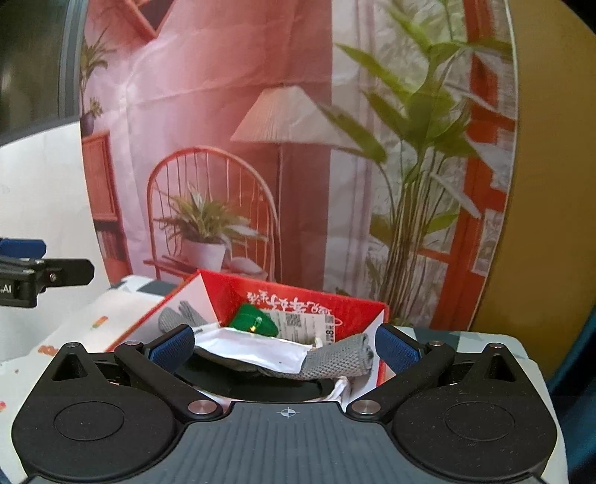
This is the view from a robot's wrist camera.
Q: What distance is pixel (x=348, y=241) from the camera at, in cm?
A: The estimated depth of pixel (x=348, y=241) from the camera is 59.6 centimeters.
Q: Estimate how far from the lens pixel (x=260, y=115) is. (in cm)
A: Measured from the camera, pixel (x=260, y=115) is 52.6 centimeters away.
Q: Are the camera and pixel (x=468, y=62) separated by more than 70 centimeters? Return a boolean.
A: False
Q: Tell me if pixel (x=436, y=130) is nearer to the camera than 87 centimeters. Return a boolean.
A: True
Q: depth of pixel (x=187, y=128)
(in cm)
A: The estimated depth of pixel (x=187, y=128) from the camera is 58.7 centimeters.
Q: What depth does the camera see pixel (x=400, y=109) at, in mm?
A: The z-distance from the camera to pixel (x=400, y=109) is 437 millimeters.
